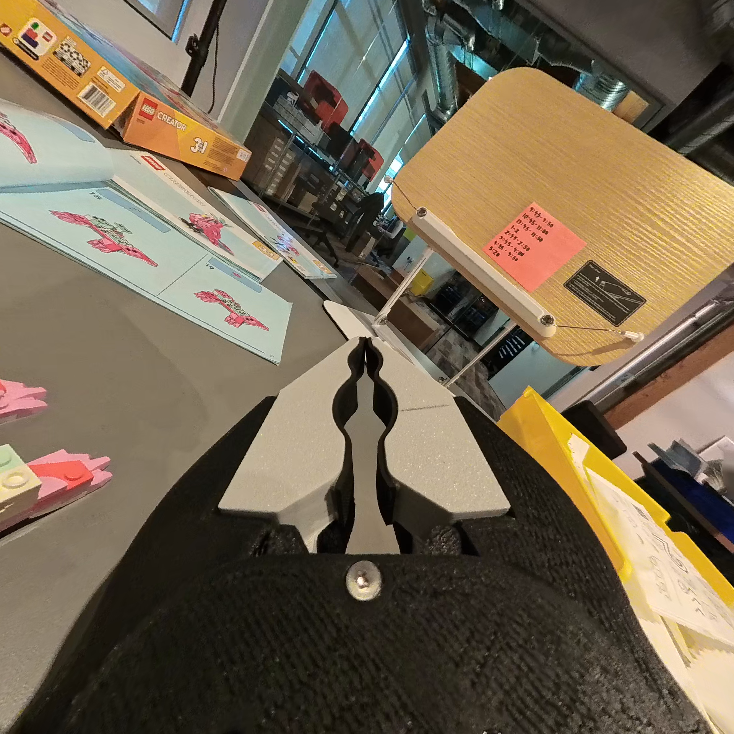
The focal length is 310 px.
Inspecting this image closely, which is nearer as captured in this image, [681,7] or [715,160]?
[681,7]

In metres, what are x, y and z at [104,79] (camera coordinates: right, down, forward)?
(-0.289, -0.317, 0.339)

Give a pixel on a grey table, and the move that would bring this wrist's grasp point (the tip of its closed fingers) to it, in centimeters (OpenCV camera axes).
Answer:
[119,389], offset (-12.0, 2.5, -0.3)

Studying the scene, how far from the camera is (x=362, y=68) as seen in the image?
4.18 m

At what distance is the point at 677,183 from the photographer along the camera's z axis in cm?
32.0

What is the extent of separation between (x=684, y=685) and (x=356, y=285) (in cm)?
322.9

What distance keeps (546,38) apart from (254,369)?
4.02 meters

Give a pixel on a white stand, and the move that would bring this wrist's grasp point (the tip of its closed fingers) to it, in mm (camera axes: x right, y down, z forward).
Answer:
(556, 206), offset (215, -168, 196)

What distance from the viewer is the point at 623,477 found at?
13.71 inches

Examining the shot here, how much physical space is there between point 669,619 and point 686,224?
35.9 centimetres

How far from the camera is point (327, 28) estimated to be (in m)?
3.45

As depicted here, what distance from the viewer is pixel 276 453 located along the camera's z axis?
0.08 meters

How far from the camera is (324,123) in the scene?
3.52 m

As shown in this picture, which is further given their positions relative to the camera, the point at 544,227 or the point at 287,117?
the point at 287,117

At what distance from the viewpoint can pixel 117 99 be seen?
34.2cm

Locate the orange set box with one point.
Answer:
(119, 91)

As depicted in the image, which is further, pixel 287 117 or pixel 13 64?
pixel 287 117

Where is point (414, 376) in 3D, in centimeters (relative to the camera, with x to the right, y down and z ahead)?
(1.6, 0.3, 10.5)

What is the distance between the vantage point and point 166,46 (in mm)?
2473

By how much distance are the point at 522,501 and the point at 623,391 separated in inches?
120.68
